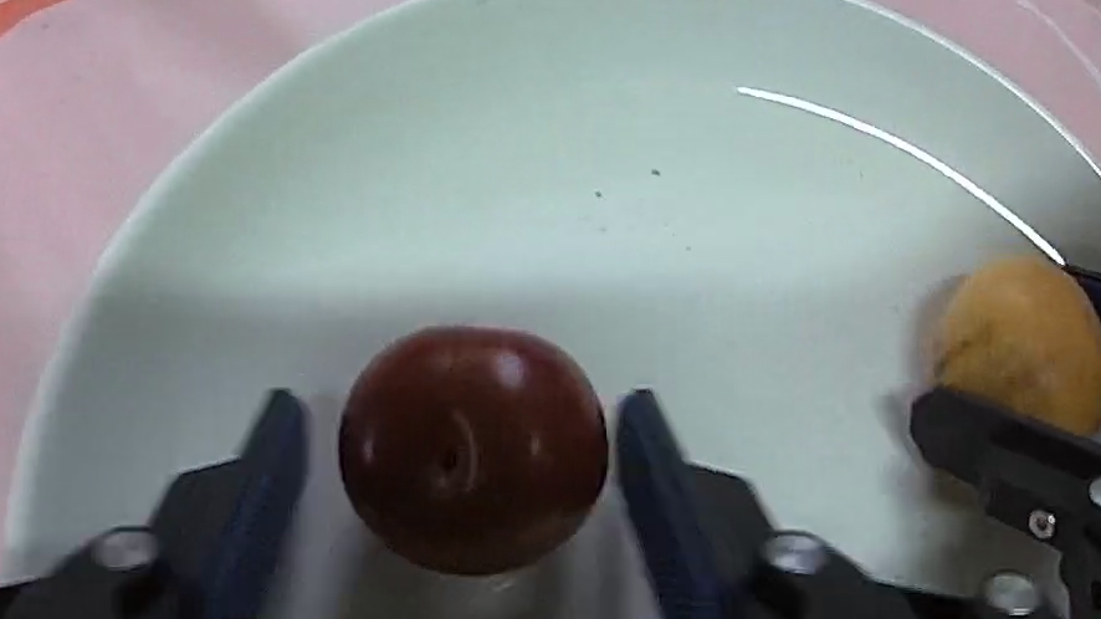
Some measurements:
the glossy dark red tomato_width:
3.8 centimeters
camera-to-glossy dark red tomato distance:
9.6 centimeters
